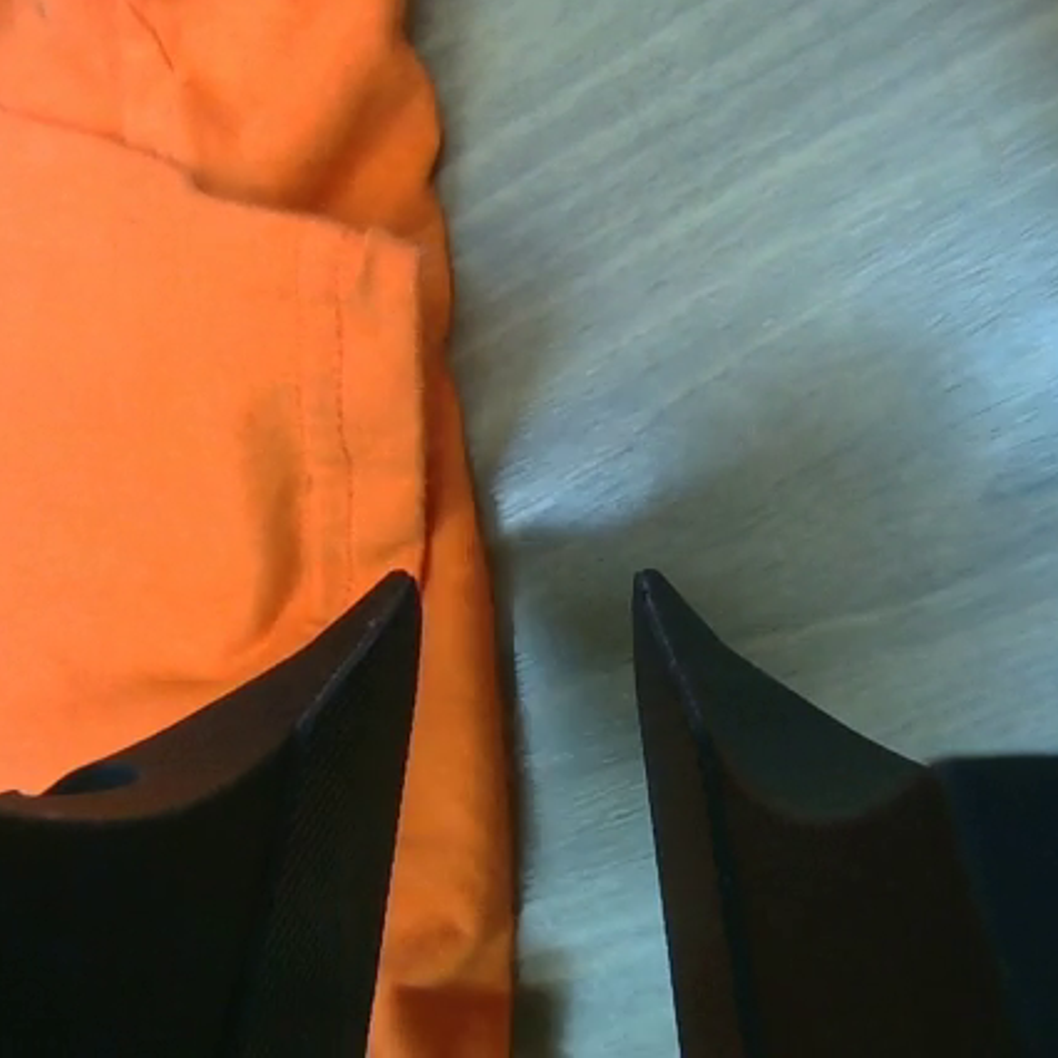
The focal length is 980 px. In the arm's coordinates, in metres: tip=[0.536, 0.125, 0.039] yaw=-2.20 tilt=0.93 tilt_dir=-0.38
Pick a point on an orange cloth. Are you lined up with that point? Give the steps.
Orange cloth: pixel (110, 413)
Spot straight below the gripper: (560, 583)
Error right in the image: about -0.085 m
Error up in the image: about 0.032 m
Image right, in the arm's axes = (cos(yaw), sin(yaw)) = (cos(-2.20), sin(-2.20)) = (-0.589, -0.808)
Image up, in the arm's axes = (-sin(yaw), cos(yaw)) = (0.808, -0.589)
Move = error right * image right + error up * image up = -0.085 * (-0.589, -0.808) + 0.032 * (0.808, -0.589) = (0.076, 0.050) m
Goal = tip + move = (0.536, 0.125) + (0.076, 0.050) = (0.612, 0.175) m
Length of the move = sqrt(0.076^2 + 0.050^2) = 0.091 m
Lined up (within 0.02 m)? 0.091 >= 0.02, so no
